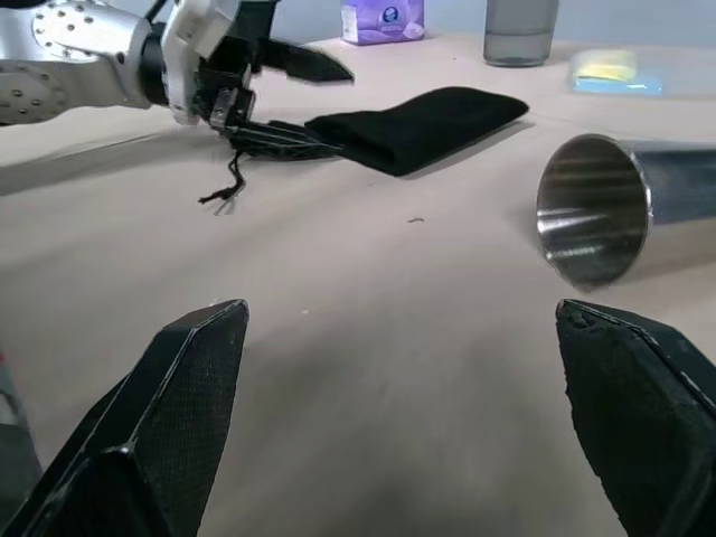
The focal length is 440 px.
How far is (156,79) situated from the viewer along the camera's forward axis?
0.291 meters

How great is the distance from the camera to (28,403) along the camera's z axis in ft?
0.465

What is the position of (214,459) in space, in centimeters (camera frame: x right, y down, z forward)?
(-2.5, 3.4, 7.7)

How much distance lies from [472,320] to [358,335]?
4.1cm

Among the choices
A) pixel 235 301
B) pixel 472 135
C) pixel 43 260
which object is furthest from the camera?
pixel 472 135

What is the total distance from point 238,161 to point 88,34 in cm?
12.1

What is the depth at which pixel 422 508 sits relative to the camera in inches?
4.10

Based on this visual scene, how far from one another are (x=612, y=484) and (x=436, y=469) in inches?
1.83

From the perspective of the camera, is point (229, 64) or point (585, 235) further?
point (229, 64)

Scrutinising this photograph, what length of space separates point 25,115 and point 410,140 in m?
0.261

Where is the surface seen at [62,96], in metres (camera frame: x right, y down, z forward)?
(-0.198, -0.117, 0.292)

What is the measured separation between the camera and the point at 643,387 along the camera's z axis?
68mm

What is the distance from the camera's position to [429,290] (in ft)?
0.567

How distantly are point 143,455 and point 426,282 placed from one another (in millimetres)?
134

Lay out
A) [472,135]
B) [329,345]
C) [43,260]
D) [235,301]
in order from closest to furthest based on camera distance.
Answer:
[235,301]
[329,345]
[43,260]
[472,135]

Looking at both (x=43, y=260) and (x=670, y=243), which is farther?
(x=43, y=260)

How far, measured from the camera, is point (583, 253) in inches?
7.26

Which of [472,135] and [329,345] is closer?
[329,345]

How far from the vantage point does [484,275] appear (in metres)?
0.178

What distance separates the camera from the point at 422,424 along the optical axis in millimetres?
123

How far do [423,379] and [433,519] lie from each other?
0.042 m

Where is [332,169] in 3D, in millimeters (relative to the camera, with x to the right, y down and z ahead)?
(-14, -64, 280)

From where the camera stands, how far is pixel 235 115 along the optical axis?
11.42 inches
